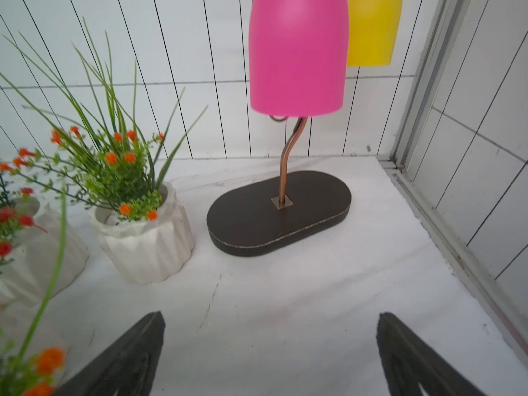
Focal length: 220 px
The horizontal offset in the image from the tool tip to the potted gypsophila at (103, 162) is 12.7 cm left.
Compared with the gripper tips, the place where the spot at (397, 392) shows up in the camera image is lower.
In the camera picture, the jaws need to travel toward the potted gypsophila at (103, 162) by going up.
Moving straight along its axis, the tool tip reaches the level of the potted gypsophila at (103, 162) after 9.7 cm.
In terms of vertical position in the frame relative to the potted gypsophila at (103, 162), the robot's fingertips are further down.
